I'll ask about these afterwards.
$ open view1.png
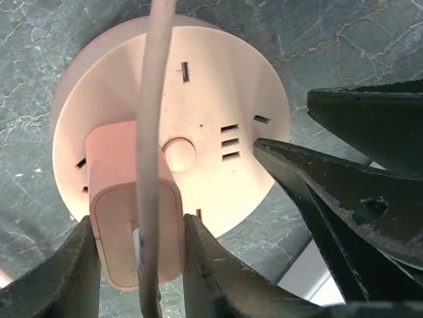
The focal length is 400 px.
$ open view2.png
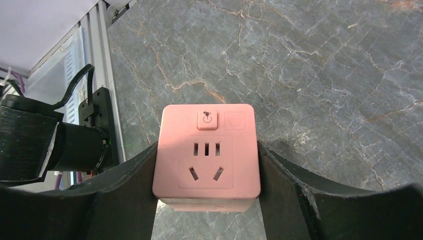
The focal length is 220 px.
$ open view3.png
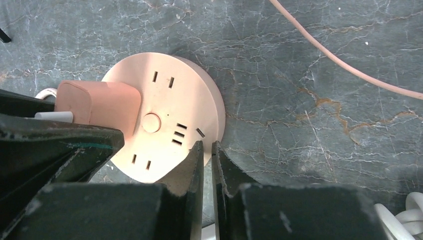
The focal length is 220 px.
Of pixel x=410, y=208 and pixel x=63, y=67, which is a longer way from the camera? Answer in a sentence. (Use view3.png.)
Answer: Out of pixel x=410, y=208 and pixel x=63, y=67, the one further from the camera is pixel x=63, y=67.
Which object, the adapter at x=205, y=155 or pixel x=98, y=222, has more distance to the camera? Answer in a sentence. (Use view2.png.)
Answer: Comparing the adapter at x=205, y=155 with pixel x=98, y=222, the object at greater depth is the adapter at x=205, y=155.
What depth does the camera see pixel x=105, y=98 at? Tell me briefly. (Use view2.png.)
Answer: From the lens, pixel x=105, y=98 is about 33.6 cm away.
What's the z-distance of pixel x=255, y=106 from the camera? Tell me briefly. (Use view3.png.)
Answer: In camera coordinates, pixel x=255, y=106 has a depth of 16.8 cm.
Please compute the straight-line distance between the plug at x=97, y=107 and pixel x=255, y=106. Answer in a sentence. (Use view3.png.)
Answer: Taking depth into account, the plug at x=97, y=107 and pixel x=255, y=106 are 10.9 cm apart.
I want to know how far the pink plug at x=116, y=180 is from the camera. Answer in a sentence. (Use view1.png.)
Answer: The picture puts the pink plug at x=116, y=180 at a depth of 11.5 cm.
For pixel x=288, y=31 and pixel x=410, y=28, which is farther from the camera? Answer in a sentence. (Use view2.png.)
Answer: Of pixel x=288, y=31 and pixel x=410, y=28, the one with the larger depth is pixel x=288, y=31.
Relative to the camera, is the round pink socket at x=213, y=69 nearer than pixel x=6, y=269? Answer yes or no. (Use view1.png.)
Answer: yes
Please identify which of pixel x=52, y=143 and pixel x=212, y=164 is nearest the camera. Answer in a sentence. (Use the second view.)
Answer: Of pixel x=52, y=143 and pixel x=212, y=164, the camera is closer to pixel x=212, y=164.
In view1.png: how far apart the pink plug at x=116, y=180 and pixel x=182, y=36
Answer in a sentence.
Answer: The real-world distance between the pink plug at x=116, y=180 and pixel x=182, y=36 is approximately 6.0 cm.
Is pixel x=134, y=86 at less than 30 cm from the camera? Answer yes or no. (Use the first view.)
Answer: yes
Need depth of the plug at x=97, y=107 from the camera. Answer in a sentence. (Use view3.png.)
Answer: Measured from the camera, the plug at x=97, y=107 is 12.0 cm away.
